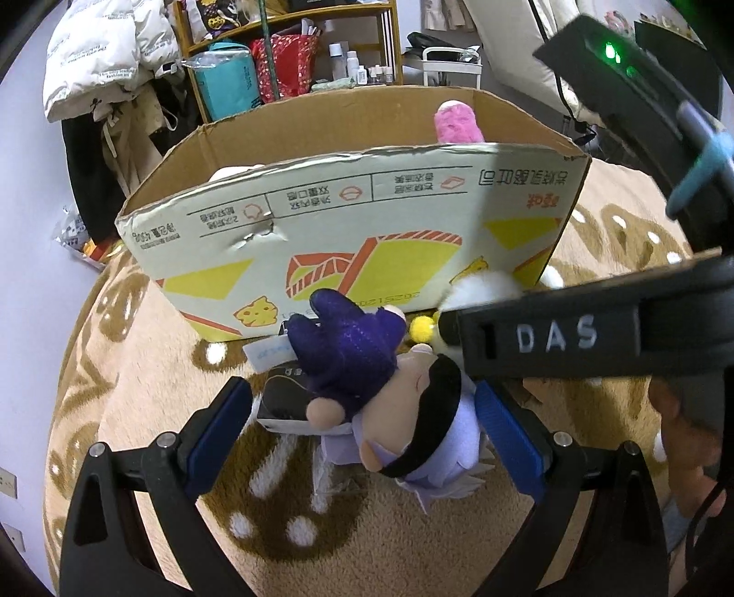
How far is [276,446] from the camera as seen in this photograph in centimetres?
13.8

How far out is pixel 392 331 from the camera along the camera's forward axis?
0.126 meters

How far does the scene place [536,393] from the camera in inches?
5.57

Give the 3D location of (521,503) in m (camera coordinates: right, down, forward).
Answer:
(0.085, 0.109, 0.105)

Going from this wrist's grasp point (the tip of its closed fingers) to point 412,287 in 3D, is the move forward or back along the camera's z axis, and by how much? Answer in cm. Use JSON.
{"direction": "forward", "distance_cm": 2.9}

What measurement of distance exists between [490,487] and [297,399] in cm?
11.2

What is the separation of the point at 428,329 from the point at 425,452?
7.6cm

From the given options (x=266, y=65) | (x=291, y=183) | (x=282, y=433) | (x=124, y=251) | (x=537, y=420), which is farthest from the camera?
(x=266, y=65)

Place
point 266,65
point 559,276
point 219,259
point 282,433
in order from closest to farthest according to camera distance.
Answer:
point 219,259
point 282,433
point 559,276
point 266,65

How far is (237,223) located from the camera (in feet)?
0.349

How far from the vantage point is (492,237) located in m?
0.137

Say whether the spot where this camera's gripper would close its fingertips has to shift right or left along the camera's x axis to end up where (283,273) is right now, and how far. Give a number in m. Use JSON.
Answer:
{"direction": "left", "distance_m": 0.039}

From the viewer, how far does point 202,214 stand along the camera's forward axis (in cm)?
9.8

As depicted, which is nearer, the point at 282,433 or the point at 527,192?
the point at 527,192

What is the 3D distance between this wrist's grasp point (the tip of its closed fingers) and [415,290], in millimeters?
60

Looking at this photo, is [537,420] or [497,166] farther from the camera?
[497,166]

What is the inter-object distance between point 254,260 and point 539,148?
0.463 ft

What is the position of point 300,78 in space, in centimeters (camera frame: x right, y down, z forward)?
(-20.5, -71.8, 69.8)

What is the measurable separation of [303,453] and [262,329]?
0.080 metres

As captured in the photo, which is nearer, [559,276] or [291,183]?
[291,183]

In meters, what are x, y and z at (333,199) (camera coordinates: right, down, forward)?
(-0.012, -0.039, 0.106)

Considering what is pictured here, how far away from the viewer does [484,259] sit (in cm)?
14.9

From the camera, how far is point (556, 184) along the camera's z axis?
0.366ft

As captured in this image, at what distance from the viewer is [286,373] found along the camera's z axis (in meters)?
0.135

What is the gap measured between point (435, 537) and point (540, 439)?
9.0 cm

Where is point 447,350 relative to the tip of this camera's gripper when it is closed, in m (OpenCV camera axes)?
(0.043, -0.009, 0.007)

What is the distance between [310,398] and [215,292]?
0.246ft
